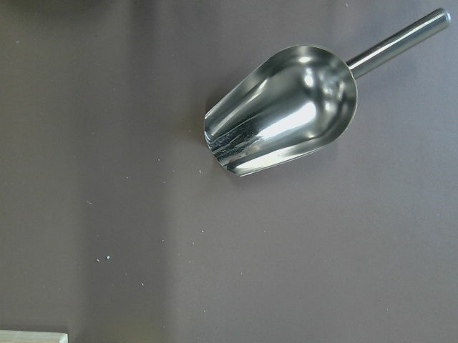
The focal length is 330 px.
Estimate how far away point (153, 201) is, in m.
0.343
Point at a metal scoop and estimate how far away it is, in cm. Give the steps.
Pixel: (287, 107)
Edges: (300, 45), (354, 114)
Size in the image = √((354 − 300)² + (114 − 45)²) = 88 px
Actual size ≈ 8.1 cm
Distance from the camera = focal length × actual size ÷ size in the image = 330 × 8.1 ÷ 88 = 30.4 cm
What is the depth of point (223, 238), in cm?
34.8
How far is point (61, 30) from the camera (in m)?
0.329
